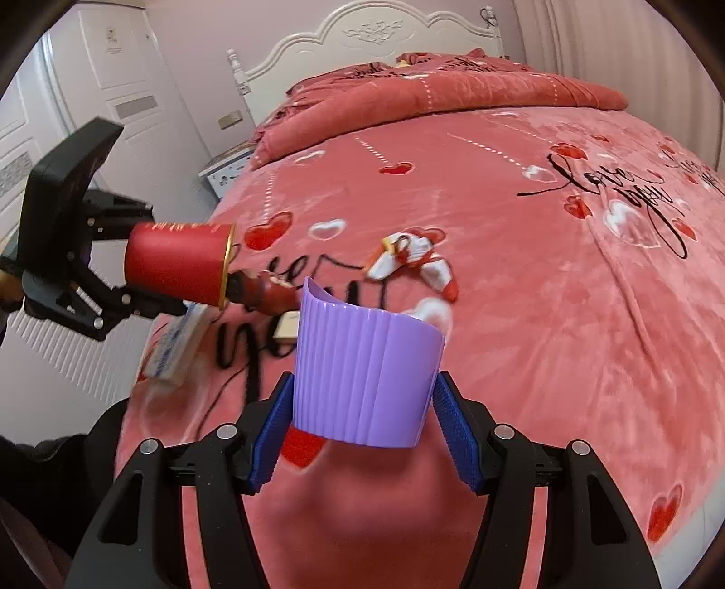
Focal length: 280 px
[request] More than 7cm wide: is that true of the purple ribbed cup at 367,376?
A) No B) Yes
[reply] A
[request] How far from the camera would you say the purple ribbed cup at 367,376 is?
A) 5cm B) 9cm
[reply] B
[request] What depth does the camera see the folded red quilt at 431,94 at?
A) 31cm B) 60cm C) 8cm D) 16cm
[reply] B
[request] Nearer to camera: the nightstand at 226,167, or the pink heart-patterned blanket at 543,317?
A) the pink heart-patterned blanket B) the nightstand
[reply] A
